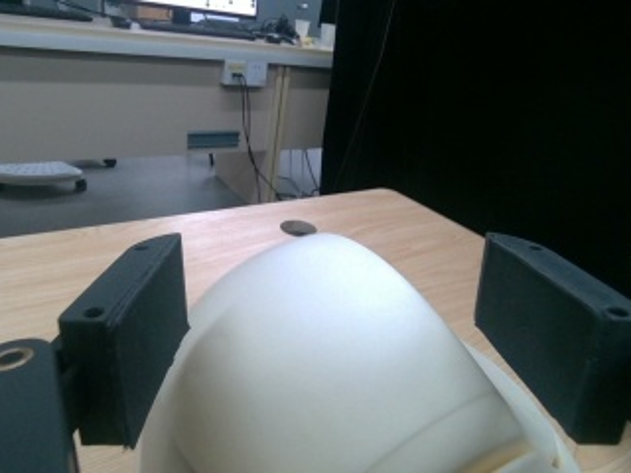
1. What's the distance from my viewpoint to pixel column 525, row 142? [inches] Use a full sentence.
The camera sees pixel column 525, row 142 at a depth of 49.8 inches.
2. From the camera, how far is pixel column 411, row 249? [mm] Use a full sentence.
From the lens, pixel column 411, row 249 is about 561 millimetres away.
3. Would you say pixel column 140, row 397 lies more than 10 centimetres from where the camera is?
No.
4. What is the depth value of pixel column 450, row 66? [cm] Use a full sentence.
Along the camera's viewing axis, pixel column 450, row 66 is 141.4 centimetres out.
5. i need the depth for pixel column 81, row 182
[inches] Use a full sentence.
Measured from the camera, pixel column 81, row 182 is 71.0 inches away.
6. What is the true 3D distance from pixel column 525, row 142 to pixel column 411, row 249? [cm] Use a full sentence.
The 3D distance between pixel column 525, row 142 and pixel column 411, row 249 comes to 89.8 centimetres.
